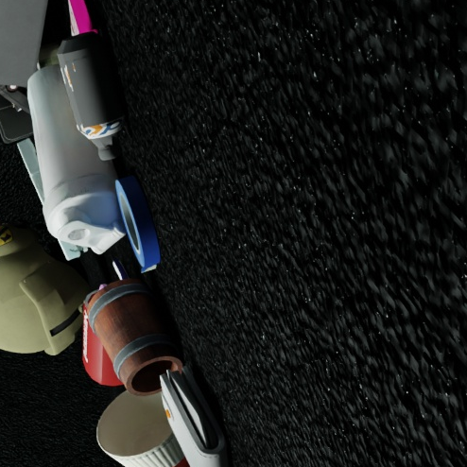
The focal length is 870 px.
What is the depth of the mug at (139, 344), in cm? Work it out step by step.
Edges: (97, 289), (159, 391)
Physical size across the line of sight ≈ 13.4 cm
Size in the image = sqrt((159 - 97)^2 + (391 - 289)^2) = 119 px
Depth = focal length * physical size / size in the image = 870 * 13.4 / 119 = 98.0 cm
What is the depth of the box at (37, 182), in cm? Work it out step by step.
Edges: (20, 140), (77, 259)
Physical size across the line of sight ≈ 16.9 cm
Size in the image = sqrt((77 - 20)^2 + (259 - 140)^2) = 132 px
Depth = focal length * physical size / size in the image = 870 * 16.9 / 132 = 111.4 cm
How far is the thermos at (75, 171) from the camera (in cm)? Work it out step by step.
Edges: (57, 65), (86, 248)
Physical size across the line of sight ≈ 20.8 cm
Size in the image = sqrt((86 - 57)^2 + (248 - 65)^2) = 185 px
Depth = focal length * physical size / size in the image = 870 * 20.8 / 185 = 97.8 cm
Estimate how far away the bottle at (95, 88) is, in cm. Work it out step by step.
Edges: (76, 34), (112, 159)
Physical size across the line of sight ≈ 11.7 cm
Size in the image = sqrt((112 - 76)^2 + (159 - 34)^2) = 130 px
Depth = focal length * physical size / size in the image = 870 * 11.7 / 130 = 78.3 cm
